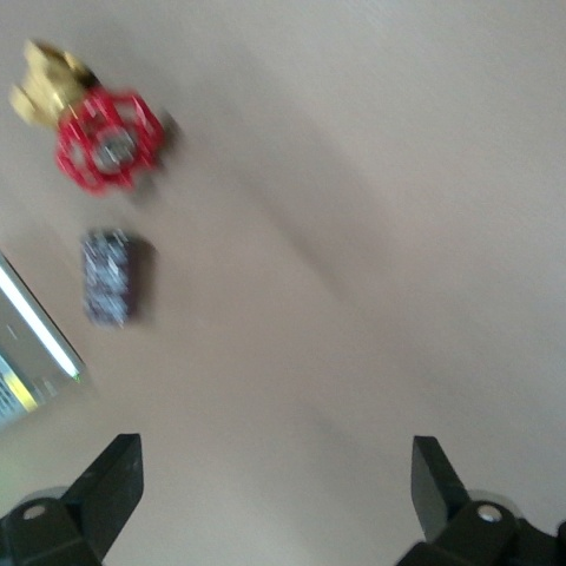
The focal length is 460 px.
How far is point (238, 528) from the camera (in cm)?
31.4
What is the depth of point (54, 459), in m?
0.336
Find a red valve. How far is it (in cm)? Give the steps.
Position in the image: (109, 135)
Endpoints: (72, 177), (145, 104)
Size in pixels = √((145 - 72)² + (177 - 104)²) = 103 px
Real size ≈ 4.7 cm
Depth = focal length × real size / size in pixels = 460 × 4.7 / 103 = 21.0 cm
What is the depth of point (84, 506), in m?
0.114
